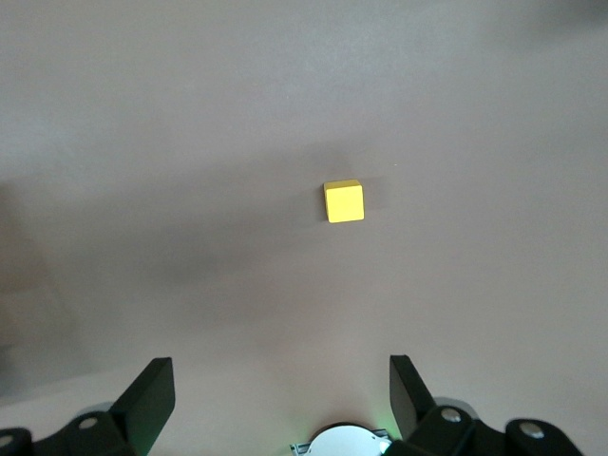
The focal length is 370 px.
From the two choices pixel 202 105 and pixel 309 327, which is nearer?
pixel 202 105

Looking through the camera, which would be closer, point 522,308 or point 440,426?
point 440,426

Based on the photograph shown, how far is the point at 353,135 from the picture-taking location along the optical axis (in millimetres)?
528

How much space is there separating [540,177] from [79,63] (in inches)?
26.68

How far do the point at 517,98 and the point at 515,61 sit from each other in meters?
0.049

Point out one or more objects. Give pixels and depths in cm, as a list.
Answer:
- yellow block (343, 202): 51.0 cm

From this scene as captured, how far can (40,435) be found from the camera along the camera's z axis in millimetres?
694

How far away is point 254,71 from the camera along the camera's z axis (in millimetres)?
499

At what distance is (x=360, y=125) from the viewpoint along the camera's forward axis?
523mm

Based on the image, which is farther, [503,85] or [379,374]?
[379,374]

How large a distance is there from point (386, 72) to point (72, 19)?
1.374 ft

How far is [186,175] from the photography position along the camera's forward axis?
54.2cm

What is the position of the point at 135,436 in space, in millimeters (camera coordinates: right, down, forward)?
(-55, 67, 117)

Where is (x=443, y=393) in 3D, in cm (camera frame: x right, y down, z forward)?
(25.4, 30.5, 67.8)

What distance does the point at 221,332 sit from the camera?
2.062 feet

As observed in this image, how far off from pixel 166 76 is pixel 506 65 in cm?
46.6

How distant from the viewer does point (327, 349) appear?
642mm

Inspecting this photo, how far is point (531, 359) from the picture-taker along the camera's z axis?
25.88 inches
